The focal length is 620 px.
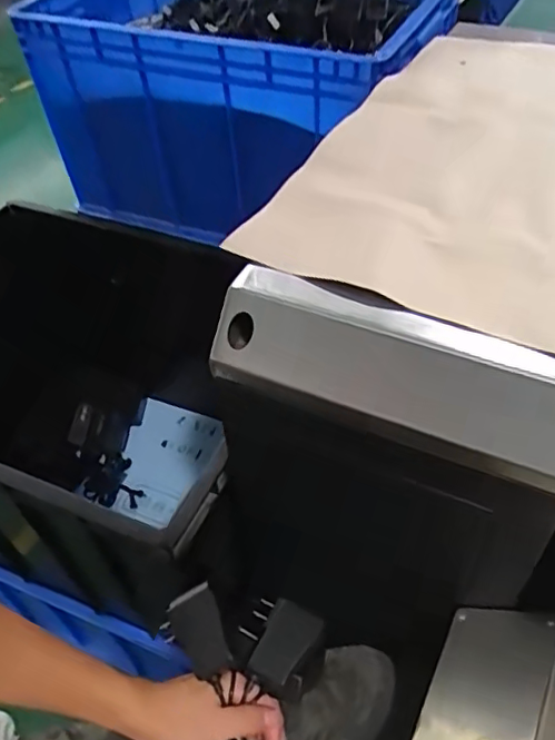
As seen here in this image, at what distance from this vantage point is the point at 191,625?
0.492 meters

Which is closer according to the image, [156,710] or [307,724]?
[156,710]

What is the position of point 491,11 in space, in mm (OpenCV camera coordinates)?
(357, -592, 1072)

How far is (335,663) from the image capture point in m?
0.575

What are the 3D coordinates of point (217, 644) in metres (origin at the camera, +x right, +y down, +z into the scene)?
(-0.048, 0.220, 0.480)

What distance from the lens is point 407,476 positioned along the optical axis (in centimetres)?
44.9

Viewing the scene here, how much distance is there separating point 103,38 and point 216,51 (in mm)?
147

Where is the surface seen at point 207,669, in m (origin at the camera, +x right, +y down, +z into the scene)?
(-0.056, 0.240, 0.481)

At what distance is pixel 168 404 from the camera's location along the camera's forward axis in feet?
3.518

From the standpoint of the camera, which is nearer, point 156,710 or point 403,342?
point 403,342

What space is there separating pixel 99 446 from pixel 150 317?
0.237 meters

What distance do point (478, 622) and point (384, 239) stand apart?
0.344 meters

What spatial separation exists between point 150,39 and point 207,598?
0.613 metres

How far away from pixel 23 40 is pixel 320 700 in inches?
32.91

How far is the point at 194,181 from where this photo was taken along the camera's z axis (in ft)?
2.904

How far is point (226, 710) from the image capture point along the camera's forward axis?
47.0 centimetres

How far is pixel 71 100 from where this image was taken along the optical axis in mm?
856

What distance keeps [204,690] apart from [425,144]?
53.4 cm

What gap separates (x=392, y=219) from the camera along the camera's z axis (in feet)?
1.693

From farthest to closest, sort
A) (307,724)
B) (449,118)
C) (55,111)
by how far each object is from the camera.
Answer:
1. (55,111)
2. (449,118)
3. (307,724)

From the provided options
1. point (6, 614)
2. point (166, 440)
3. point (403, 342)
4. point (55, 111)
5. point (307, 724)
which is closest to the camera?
point (403, 342)

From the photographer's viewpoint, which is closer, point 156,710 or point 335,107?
point 156,710

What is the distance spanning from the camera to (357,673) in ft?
1.855
